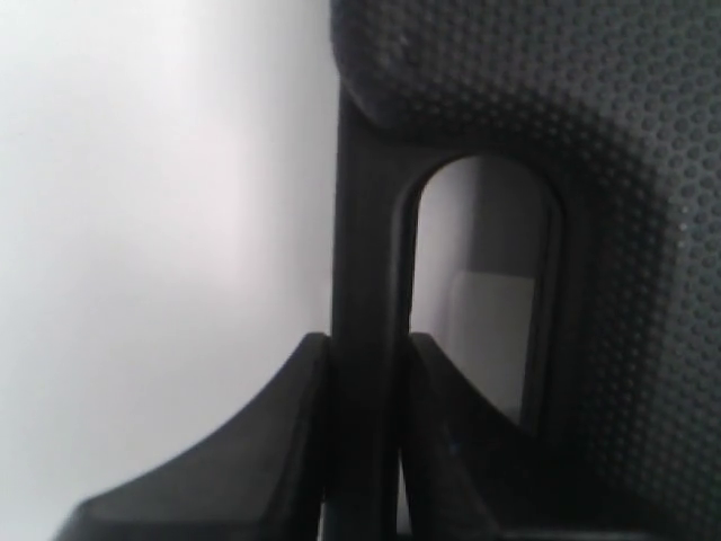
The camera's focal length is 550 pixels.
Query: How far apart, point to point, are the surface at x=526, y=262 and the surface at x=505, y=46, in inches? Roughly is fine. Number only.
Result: 3
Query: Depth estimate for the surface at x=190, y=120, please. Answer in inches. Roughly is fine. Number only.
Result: 6
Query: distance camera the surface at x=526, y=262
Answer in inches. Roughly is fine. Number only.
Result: 5
